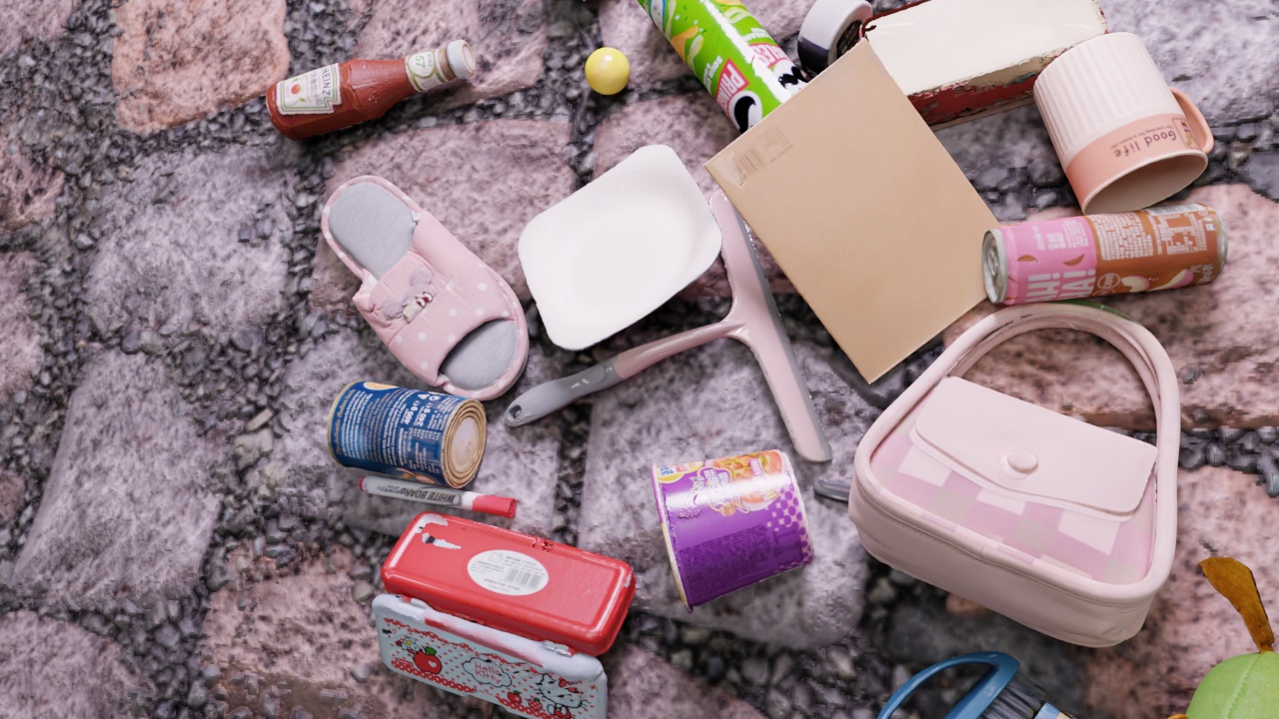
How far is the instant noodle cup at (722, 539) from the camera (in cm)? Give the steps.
Endpoints: (658, 466), (692, 609)
Real size ≈ 10.6 cm
Size in the image = √((692 - 658)² + (609 - 466)²) = 147 px
Focal length ≈ 920 px
Depth = focal length × real size / size in the image = 920 × 10.6 / 147 = 66.3 cm
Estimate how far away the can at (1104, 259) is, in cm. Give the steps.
Endpoints: (982, 269), (1226, 239)
Real size ≈ 17.3 cm
Size in the image = √((1226 - 982)² + (269 - 239)²) = 246 px
Depth = focal length × real size / size in the image = 920 × 17.3 / 246 = 64.7 cm
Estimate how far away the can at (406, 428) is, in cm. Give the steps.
Endpoints: (328, 416), (484, 447)
Real size ≈ 13.2 cm
Size in the image = √((484 - 328)² + (447 - 416)²) = 159 px
Depth = focal length × real size / size in the image = 920 × 13.2 / 159 = 76.4 cm
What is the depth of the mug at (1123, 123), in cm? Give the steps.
Endpoints: (1087, 40), (1160, 201)
Real size ≈ 12.8 cm
Size in the image = √((1160 - 1087)² + (201 - 40)²) = 177 px
Depth = focal length × real size / size in the image = 920 × 12.8 / 177 = 66.5 cm
